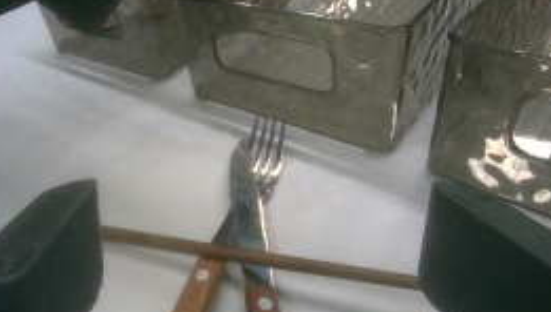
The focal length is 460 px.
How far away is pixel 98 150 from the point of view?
29.6 cm

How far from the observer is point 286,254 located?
22.0 centimetres

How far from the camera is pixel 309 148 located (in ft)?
0.920

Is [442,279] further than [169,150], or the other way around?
[169,150]

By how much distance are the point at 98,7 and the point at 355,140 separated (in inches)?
6.09

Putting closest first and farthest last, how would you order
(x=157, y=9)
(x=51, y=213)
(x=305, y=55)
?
1. (x=51, y=213)
2. (x=305, y=55)
3. (x=157, y=9)

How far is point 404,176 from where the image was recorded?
25.7cm

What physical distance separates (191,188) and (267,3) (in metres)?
0.196

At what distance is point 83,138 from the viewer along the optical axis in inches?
12.08

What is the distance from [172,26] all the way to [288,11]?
0.130m

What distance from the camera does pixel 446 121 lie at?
0.230 m

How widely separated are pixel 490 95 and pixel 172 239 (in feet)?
0.510

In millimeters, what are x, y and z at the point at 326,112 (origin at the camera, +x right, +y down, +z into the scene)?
(28, -25, 272)

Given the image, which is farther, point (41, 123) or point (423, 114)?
point (41, 123)

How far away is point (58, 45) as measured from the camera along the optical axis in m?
0.413

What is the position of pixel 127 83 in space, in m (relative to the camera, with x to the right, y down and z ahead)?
(-0.120, -0.059, 0.362)

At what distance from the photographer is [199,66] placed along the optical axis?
0.312 metres

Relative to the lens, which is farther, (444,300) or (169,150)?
(169,150)

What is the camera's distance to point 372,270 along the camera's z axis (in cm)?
20.2

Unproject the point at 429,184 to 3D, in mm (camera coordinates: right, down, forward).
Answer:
(79, 15, 251)

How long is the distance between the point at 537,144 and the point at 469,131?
0.027 metres

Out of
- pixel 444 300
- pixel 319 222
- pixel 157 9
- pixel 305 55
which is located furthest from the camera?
pixel 157 9
